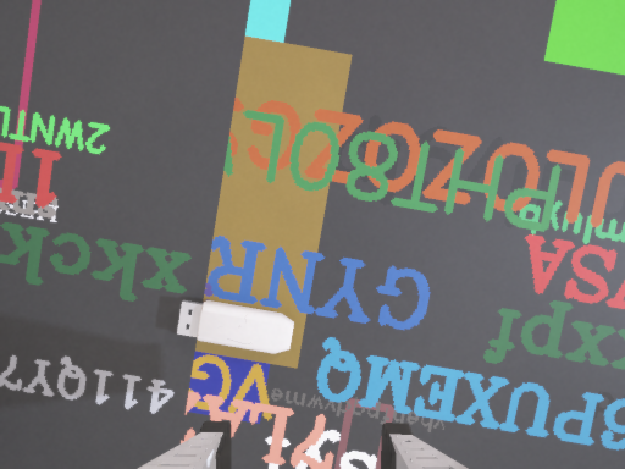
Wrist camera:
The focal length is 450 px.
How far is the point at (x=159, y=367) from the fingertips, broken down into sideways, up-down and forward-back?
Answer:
Left by 6.4cm, then up by 0.4cm, then forward by 5.9cm
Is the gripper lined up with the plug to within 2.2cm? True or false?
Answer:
False
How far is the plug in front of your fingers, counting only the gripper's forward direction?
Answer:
5.0cm
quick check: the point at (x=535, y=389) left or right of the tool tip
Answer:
Right
